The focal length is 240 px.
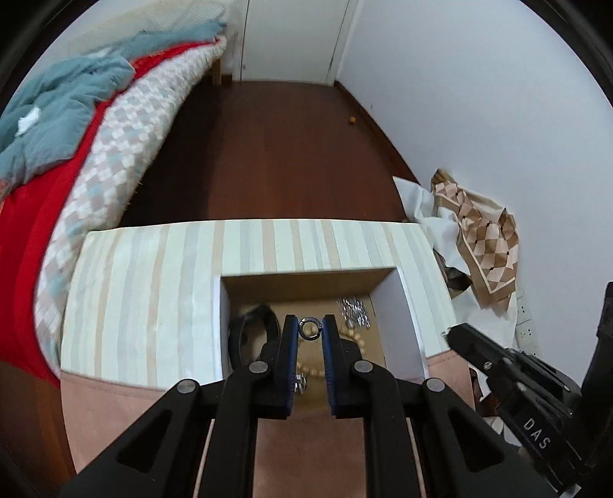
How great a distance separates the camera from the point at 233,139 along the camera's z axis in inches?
42.86

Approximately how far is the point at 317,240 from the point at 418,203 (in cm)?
61.4

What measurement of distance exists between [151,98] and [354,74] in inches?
65.51

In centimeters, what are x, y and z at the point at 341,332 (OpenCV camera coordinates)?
(3.8, 8.2, 25.5)

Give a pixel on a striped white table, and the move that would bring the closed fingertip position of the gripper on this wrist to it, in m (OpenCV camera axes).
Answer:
(153, 291), offset (-0.185, 0.003, 0.105)

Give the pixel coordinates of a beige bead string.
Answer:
(360, 343)

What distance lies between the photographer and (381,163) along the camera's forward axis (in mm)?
1222

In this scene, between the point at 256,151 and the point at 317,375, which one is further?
the point at 256,151

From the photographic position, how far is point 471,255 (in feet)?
2.198

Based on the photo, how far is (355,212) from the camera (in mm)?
976

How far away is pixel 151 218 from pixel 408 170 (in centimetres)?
125.6

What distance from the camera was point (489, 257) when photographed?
60.5 centimetres

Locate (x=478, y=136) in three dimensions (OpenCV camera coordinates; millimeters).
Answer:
(663, -479, 640)

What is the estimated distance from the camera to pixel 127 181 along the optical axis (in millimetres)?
329

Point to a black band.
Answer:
(253, 330)

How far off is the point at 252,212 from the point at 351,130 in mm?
958

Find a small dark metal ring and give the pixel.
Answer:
[309,330]

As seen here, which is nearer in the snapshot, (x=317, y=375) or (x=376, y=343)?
(x=317, y=375)

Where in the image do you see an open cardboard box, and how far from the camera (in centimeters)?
(307,282), 22.7 centimeters

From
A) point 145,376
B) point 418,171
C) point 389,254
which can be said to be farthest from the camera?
point 418,171

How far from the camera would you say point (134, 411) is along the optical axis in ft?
0.532

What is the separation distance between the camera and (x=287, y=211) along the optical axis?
90.6cm
